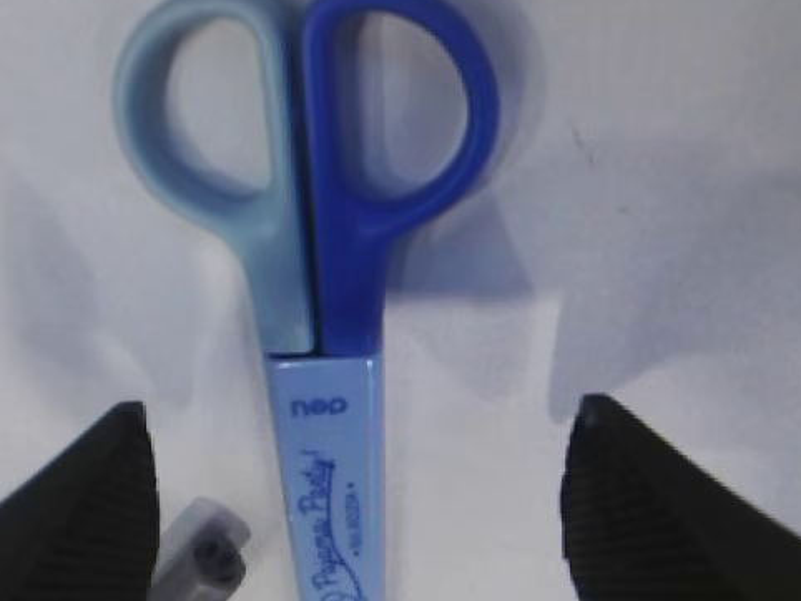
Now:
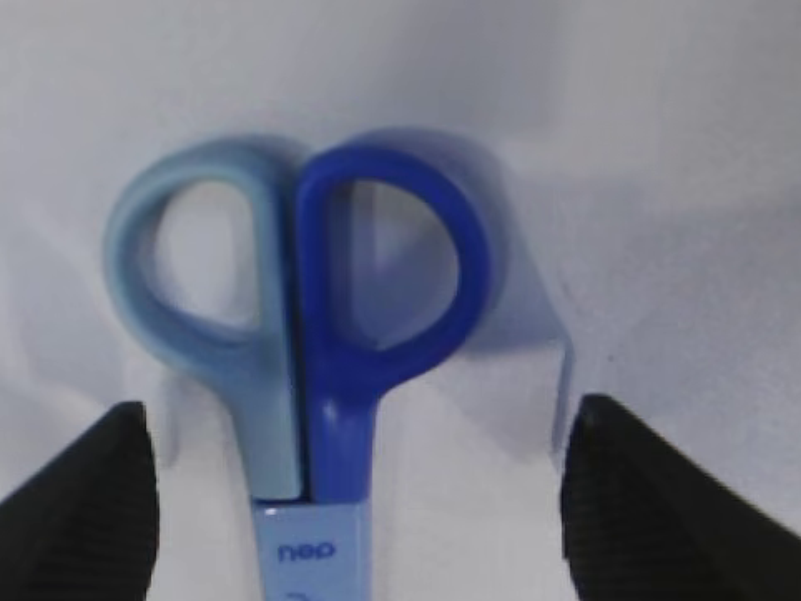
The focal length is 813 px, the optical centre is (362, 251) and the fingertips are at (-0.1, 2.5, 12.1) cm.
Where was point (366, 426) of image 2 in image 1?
[376, 277]
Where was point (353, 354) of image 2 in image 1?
[362, 202]
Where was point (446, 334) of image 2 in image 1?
[454, 179]
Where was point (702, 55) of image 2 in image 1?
out of view
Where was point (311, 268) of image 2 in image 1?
[319, 108]
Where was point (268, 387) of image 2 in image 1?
[278, 238]
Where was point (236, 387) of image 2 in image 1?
[248, 240]
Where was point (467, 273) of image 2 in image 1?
[475, 116]
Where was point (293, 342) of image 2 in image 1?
[302, 189]
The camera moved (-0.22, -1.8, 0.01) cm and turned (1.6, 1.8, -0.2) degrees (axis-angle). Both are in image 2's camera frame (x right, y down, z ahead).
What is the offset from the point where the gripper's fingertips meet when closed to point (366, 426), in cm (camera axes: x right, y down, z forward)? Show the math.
Match in image 1: (376, 277)
Lens distortion: small
Corrected for the turn = (376, 277) rotated by (-1.6, -1.8, 0.2) degrees = (350, 300)
Disparity in y = 300 - 426 = -126 px
Pixels from centre = 300 - 251 = 49 px
Depth = (focal length * move down - pixels from centre * move ahead) / disparity = (813 * (-1.8) - 49 * 0.01) / (-126) = (-1463.4 - 0.49) / (-126) = -1463.89 / (-126) = 11.6 cm
Right of the camera = (x - centre x) * depth / focal length = (366 - 362) * 11.6 / 813 = 0.1 cm
Down from the camera = (y - centre y) * depth / focal length = (426 - 251) * 11.6 / 813 = 2.5 cm
From the fingertips = (right, down, depth) - fingertips = (0.1, 2.5, 11.6) - (-0.1, 2.5, 12.1) = (0.2, 0.0, -0.5) cm
Would closing now pinch that exact spot? yes
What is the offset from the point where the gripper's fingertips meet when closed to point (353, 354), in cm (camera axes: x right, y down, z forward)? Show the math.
Match in image 1: (362, 202)
Lens distortion: small
Corrected for the turn = (362, 202) rotated by (-1.6, -1.8, 0.2) degrees = (337, 225)
Disparity in y = 225 - 354 = -129 px
Pixels from centre = 225 - 251 = -26 px
Depth = (focal length * move down - pixels from centre * move ahead) / disparity = (813 * (-1.8) - (-26) * 0.01) / (-129) = (-1463.4 - (-0.26)) / (-129) = -1463.14 / (-129) = 11.3 cm
Right of the camera = (x - centre x) * depth / focal length = (353 - 362) * 11.3 / 813 = -0.1 cm
Down from the camera = (y - centre y) * depth / focal length = (354 - 251) * 11.3 / 813 = 1.4 cm
From the fingertips = (right, down, depth) - fingertips = (-0.1, 1.4, 11.3) - (-0.1, 2.5, 12.1) = (0.0, -1.1, -0.8) cm
Would closing now pinch that exact spot? maybe
